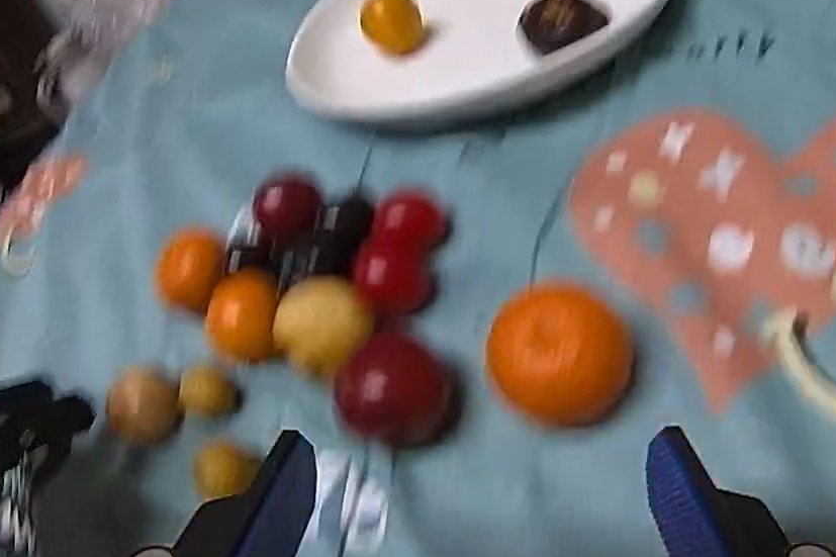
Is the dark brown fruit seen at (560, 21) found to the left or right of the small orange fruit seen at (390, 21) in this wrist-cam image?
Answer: right
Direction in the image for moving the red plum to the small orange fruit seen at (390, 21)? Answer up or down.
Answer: up
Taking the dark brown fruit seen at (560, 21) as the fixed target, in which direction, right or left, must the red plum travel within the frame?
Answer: right
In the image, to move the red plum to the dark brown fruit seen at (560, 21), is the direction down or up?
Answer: up
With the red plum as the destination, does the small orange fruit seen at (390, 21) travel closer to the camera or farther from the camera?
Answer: closer
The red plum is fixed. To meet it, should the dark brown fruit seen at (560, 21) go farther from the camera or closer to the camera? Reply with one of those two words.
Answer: closer
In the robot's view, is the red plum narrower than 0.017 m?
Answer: No
